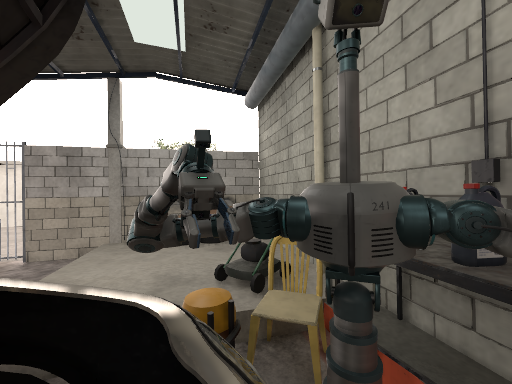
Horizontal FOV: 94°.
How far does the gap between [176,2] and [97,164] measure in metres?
3.230

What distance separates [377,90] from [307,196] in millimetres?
1853

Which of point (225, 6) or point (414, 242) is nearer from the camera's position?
point (414, 242)

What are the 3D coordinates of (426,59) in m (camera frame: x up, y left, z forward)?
(0.885, -1.139, 1.586)

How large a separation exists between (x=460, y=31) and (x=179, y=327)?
80.42 inches

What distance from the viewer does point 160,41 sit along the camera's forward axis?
12.666ft

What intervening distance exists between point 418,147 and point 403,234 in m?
1.451

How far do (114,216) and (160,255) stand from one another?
172.8 cm

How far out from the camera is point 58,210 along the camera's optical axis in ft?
14.563

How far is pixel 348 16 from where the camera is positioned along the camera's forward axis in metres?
0.546

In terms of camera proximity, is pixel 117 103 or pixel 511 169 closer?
pixel 511 169

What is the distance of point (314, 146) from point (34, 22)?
8.484 feet

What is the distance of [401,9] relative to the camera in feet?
5.788

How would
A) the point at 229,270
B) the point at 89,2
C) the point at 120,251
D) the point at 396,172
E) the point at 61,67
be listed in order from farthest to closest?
the point at 61,67, the point at 120,251, the point at 89,2, the point at 229,270, the point at 396,172

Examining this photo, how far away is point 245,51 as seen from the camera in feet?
13.046

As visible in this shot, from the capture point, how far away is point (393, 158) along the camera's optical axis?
1856 millimetres

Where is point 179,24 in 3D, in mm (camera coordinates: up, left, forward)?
(2439, 1114, 3457)

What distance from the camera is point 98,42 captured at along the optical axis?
12.603 feet

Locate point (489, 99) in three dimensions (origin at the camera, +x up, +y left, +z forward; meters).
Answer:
(0.490, -1.238, 1.259)

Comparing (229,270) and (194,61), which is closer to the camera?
(229,270)

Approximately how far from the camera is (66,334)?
0.674m

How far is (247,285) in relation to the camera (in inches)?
95.01

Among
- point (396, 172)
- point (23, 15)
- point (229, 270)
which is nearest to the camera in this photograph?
point (23, 15)
